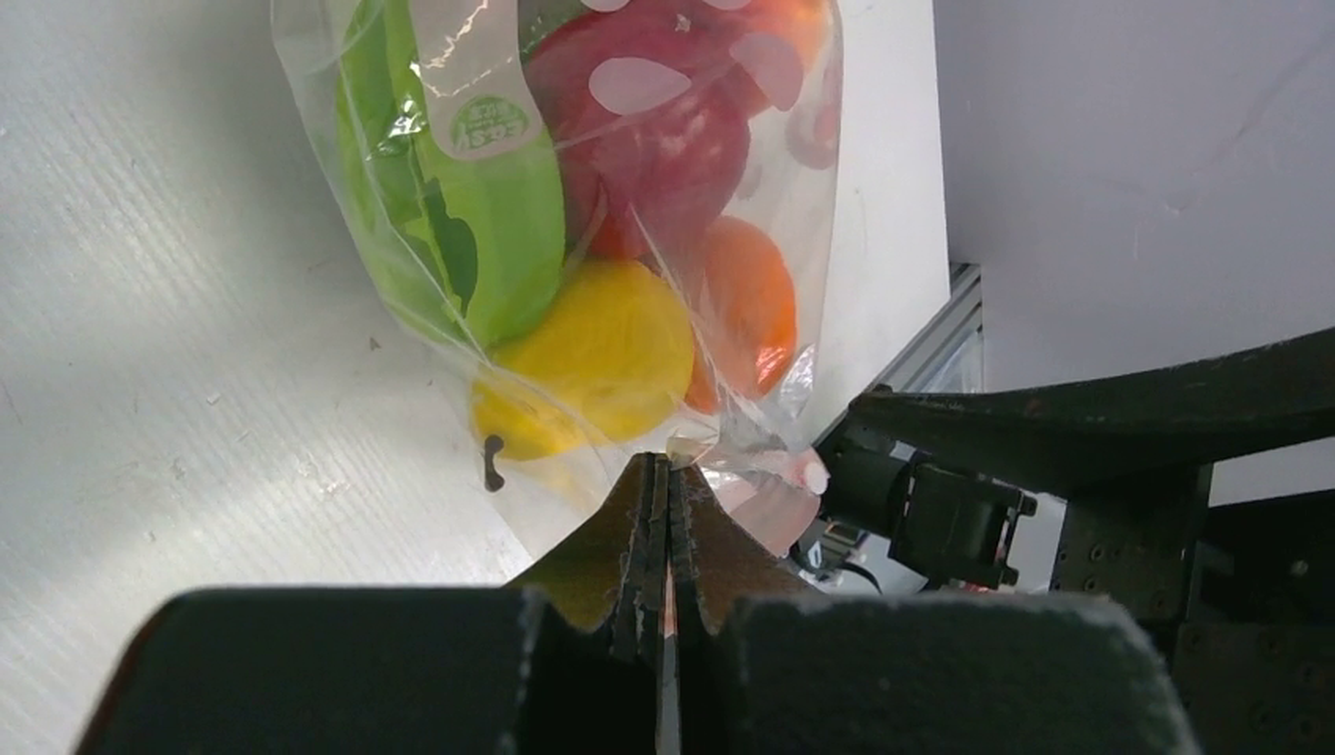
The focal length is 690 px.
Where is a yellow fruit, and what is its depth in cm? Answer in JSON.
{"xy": [605, 357], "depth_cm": 22.0}
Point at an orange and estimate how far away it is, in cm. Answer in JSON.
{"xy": [734, 271], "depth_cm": 24.4}
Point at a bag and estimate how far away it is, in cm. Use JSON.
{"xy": [576, 148], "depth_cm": 20.5}
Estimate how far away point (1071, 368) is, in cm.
69.4
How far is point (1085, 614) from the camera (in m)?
0.033
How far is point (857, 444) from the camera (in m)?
0.543
